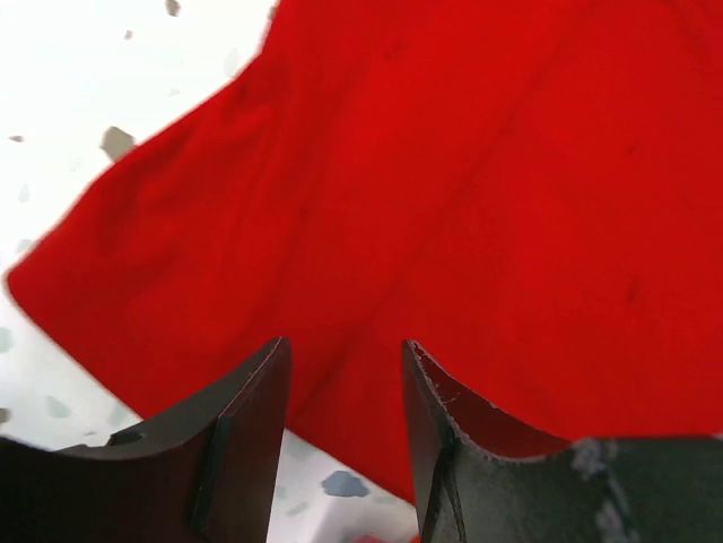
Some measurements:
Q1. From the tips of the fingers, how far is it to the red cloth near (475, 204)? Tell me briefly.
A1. roughly 98 millimeters

